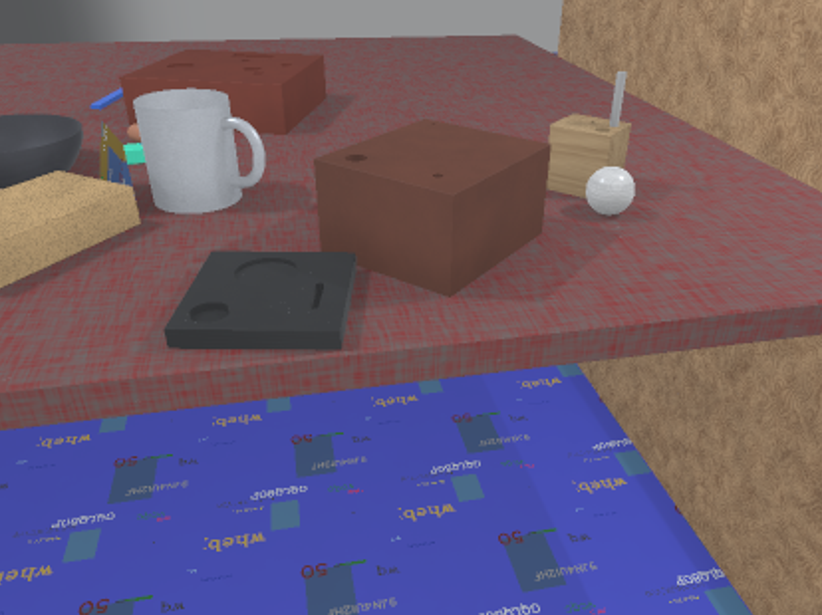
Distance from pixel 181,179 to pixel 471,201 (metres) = 0.28
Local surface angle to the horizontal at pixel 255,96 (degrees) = 90
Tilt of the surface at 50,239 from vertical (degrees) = 0
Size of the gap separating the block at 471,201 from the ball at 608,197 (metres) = 0.06
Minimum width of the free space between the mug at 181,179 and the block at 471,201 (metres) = 0.10
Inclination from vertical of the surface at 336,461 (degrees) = 90
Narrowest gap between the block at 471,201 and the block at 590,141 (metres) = 0.10
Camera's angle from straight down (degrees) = 60
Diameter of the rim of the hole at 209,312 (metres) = 0.03
